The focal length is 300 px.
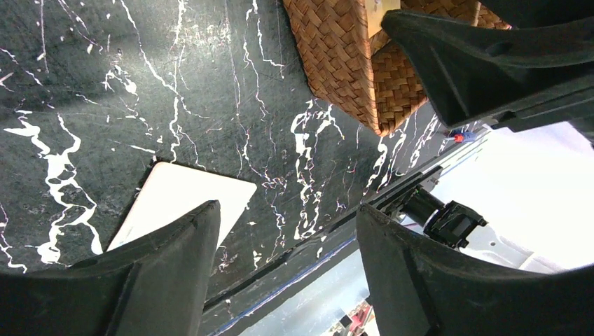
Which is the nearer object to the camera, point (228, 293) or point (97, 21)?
point (97, 21)

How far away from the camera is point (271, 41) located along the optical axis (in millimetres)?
220

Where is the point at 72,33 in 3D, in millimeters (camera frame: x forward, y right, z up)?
(148, -109, 68)

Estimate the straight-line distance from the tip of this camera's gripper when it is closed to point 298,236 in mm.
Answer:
279

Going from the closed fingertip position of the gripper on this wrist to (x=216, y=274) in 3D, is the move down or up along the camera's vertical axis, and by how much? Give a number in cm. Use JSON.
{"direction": "down", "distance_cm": 10.1}

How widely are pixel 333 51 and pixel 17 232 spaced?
0.229 meters

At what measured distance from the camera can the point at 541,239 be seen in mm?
712

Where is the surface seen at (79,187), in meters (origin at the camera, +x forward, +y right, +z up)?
(0.194, -0.137, -0.011)

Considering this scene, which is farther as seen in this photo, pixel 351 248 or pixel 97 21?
pixel 351 248

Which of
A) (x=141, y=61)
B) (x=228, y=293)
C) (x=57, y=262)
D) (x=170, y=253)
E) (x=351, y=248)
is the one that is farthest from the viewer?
(x=351, y=248)

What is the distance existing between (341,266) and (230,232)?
35.0 centimetres

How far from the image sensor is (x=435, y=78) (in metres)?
0.170

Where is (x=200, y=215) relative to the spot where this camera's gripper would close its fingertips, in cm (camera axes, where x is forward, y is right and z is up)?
(-3.0, -3.3, 0.0)

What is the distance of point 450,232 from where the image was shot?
51.1 cm

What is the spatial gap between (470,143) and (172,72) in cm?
67.9

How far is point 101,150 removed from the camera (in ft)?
0.620

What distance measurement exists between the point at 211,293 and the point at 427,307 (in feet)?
1.126

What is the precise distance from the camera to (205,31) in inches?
7.37

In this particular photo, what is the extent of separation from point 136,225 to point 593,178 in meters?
0.790

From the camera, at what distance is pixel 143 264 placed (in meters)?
0.074

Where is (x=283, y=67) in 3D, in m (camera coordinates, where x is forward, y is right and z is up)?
(0.240, -0.007, 0.082)

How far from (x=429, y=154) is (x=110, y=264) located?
0.570 metres

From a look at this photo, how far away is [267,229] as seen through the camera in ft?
1.188

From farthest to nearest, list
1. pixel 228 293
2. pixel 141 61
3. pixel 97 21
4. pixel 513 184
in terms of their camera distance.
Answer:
pixel 513 184 → pixel 228 293 → pixel 141 61 → pixel 97 21

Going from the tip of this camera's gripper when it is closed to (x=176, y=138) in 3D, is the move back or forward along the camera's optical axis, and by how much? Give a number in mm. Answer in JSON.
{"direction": "forward", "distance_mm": 68}

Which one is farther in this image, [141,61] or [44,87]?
[141,61]

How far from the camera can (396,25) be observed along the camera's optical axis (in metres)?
0.171
